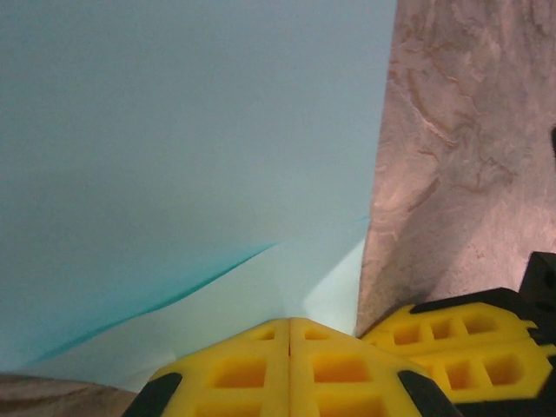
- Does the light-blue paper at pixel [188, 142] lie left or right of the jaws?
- Easy: left.
